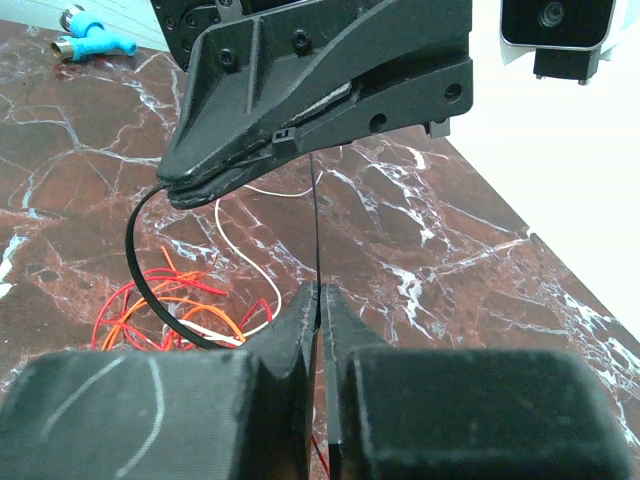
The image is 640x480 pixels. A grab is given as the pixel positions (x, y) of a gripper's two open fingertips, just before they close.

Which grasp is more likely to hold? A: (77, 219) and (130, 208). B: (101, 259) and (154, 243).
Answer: B

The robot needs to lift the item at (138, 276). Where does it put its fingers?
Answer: [[115, 281], [156, 273]]

